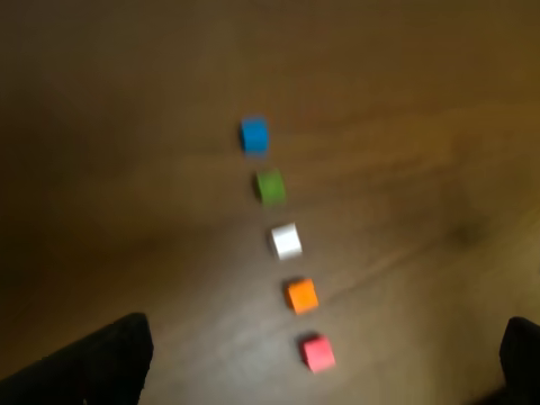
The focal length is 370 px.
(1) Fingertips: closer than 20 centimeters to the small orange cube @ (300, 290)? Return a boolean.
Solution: False
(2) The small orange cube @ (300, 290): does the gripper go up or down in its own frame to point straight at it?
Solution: For pointing at the small orange cube @ (300, 290), the required vertical shift in gripper coordinates is down.
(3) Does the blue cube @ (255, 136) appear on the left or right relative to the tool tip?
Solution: To bring the tool in line with the blue cube @ (255, 136), nudge it left.
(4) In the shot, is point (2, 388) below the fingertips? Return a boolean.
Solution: True.
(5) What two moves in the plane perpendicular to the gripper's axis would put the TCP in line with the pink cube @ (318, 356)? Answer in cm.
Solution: To center the pink cube @ (318, 356) on the tool axis, the gripper moves 1.6 centimeters left and 23.4 centimeters down.
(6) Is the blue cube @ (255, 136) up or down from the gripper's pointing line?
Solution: For pointing at the blue cube @ (255, 136), the required vertical shift in the tool frame is down.
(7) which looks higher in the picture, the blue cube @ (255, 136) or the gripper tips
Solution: In the picture, the blue cube @ (255, 136) appears higher than the gripper tips.
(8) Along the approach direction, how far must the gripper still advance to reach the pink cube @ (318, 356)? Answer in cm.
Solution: The forward offset of the pink cube @ (318, 356) from the gripper's fingertips along the gripper's pointing direction is 19.3 centimeters.
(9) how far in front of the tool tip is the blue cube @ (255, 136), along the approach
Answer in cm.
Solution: The forward offset of the blue cube @ (255, 136) from the gripper's fingertips along the gripper's pointing direction is 32.0 centimeters.
